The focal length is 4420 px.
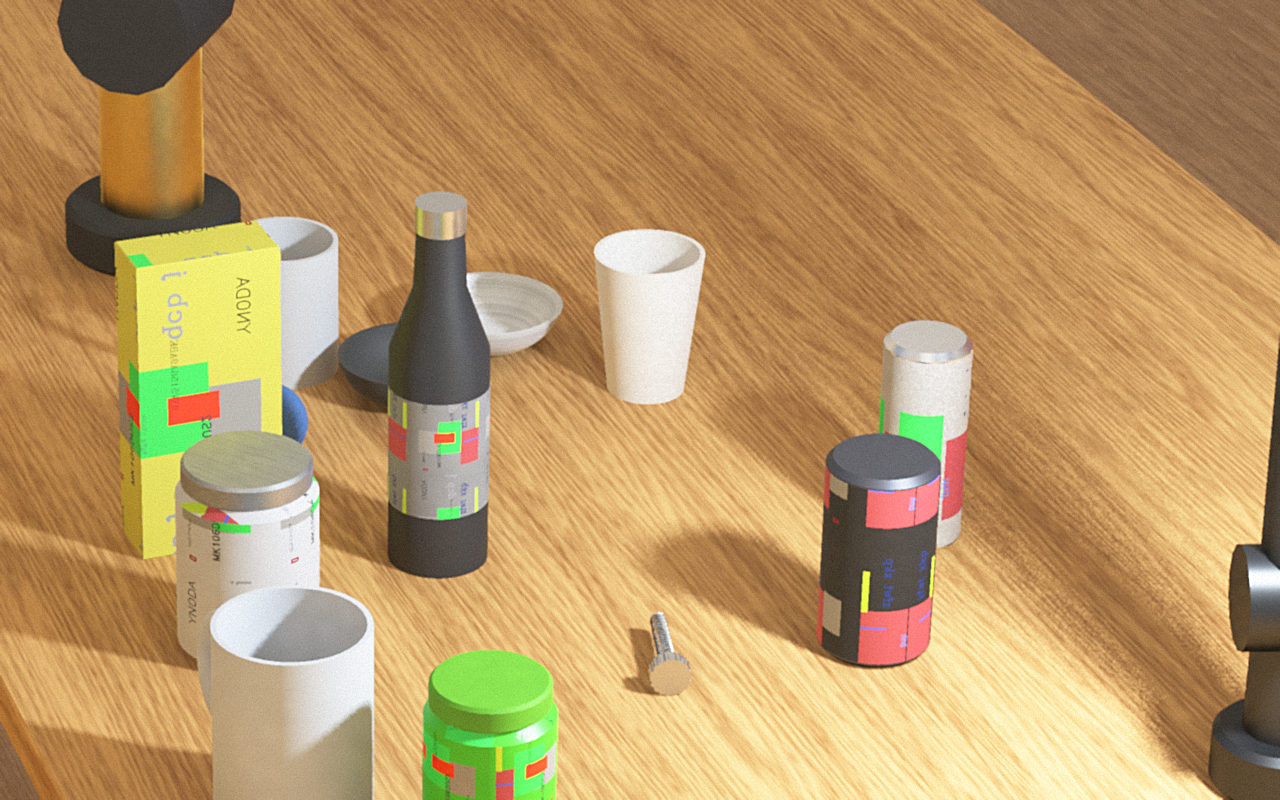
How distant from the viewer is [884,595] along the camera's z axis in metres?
2.515

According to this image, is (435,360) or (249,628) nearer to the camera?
(249,628)

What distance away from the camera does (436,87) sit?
3296 millimetres

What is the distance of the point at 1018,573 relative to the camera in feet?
8.684

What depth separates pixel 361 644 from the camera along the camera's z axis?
232.0cm

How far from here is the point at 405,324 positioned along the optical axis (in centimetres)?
256.6

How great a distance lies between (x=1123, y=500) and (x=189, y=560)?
23.82 inches

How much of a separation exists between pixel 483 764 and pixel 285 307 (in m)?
0.601

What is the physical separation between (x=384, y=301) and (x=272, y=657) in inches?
23.93

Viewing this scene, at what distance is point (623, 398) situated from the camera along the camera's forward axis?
2.838 meters

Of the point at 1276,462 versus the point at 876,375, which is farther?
the point at 876,375

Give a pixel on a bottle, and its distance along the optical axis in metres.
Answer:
(439,406), 2.569 metres

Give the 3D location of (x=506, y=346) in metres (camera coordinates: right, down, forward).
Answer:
(-0.087, -0.035, 2.866)

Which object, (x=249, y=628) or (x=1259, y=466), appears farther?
(x=1259, y=466)

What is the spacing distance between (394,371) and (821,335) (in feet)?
1.461

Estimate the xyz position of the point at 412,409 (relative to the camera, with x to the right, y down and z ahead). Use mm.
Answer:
(-133, 6, 2574)

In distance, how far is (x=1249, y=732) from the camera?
241.7 centimetres

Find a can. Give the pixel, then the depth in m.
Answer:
(878,550), 2.502 m

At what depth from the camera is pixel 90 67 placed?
9.600 ft
